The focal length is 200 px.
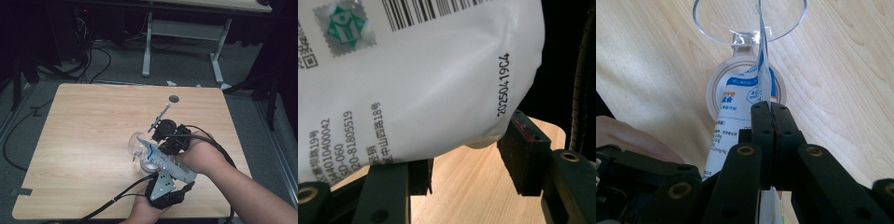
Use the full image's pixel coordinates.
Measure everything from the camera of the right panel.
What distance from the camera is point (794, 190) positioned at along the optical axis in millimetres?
81

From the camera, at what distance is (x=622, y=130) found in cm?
17.1

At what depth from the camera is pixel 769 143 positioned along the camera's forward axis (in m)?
0.083

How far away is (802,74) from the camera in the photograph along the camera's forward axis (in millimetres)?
295

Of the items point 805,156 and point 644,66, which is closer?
point 805,156

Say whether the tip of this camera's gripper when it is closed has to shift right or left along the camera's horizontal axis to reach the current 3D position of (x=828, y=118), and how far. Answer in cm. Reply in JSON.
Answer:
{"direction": "right", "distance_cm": 11.3}

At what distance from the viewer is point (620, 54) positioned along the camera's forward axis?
0.272 metres

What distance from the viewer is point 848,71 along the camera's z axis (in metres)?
0.302

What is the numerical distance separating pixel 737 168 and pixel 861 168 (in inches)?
12.10

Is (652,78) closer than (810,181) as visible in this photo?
No

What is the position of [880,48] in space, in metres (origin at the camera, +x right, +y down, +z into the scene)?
(0.211, -0.098, 0.307)

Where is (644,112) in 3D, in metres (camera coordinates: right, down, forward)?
(-0.135, 0.001, 0.275)

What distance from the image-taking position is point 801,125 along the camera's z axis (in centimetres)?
29.5

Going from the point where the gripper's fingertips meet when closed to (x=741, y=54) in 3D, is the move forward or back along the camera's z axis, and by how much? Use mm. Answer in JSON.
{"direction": "forward", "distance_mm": 83}

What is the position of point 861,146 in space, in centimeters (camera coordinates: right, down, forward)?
(18.0, 5.4, 30.4)

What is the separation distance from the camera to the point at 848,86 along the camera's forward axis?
11.89 inches

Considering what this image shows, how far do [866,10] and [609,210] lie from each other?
38.8 cm

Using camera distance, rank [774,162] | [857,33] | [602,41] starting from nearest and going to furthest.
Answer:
[774,162], [602,41], [857,33]

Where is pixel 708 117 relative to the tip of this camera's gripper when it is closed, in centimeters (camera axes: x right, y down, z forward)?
(-6.3, -0.1, 17.1)

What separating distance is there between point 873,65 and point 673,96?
303 millimetres

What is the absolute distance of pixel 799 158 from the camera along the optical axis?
0.075m

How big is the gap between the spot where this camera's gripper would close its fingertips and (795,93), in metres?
0.196

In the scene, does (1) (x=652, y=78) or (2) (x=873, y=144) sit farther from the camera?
(2) (x=873, y=144)

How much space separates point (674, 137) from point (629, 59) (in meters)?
0.120

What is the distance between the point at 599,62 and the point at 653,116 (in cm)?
9.7

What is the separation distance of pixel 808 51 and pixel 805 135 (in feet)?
0.407

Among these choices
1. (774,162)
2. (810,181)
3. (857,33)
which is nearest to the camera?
(810,181)
